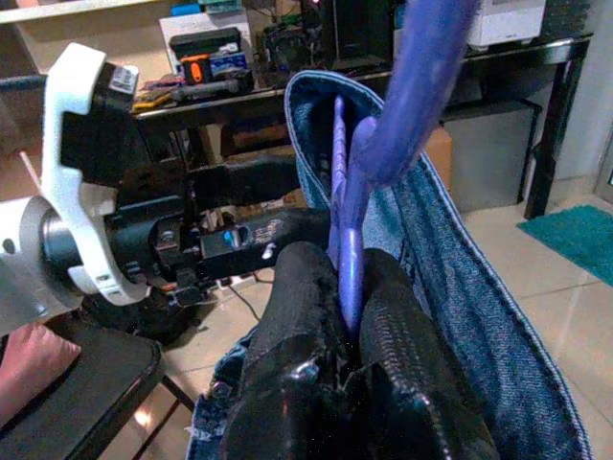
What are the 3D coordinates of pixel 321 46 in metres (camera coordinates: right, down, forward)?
(0.040, -0.472, 1.016)

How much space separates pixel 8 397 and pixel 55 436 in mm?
121

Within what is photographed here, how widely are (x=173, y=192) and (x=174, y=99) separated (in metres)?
1.011

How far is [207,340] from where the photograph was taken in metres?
1.089

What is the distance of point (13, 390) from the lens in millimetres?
705

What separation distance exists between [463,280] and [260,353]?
0.073 meters

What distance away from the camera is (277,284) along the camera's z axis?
0.250 ft

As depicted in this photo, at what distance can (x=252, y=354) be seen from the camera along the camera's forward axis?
0.208 ft

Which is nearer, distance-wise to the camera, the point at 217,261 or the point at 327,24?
the point at 217,261

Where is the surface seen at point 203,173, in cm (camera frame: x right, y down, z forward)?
(-5.4, -2.7, 20.5)

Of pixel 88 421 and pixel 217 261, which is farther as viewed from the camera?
pixel 88 421

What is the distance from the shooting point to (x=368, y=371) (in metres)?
0.061

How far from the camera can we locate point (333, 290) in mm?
73

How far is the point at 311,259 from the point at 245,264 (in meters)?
0.101

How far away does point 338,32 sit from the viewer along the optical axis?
39.41 inches

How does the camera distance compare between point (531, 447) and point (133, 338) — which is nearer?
point (531, 447)

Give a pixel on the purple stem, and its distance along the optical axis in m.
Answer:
(347,259), 0.076 m

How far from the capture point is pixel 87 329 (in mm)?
877
